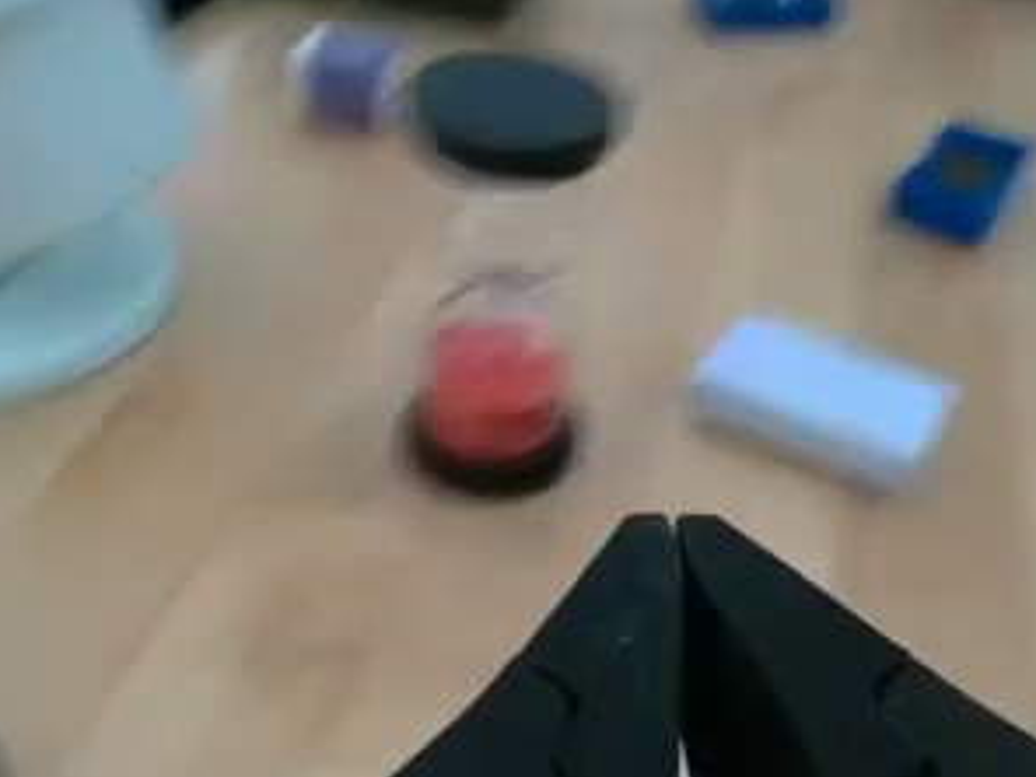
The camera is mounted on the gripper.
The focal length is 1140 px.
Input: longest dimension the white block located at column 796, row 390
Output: approximately 6.1 cm
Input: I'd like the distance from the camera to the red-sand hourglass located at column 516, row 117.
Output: approximately 22.6 cm
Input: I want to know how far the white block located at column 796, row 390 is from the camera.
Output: approximately 29.3 cm
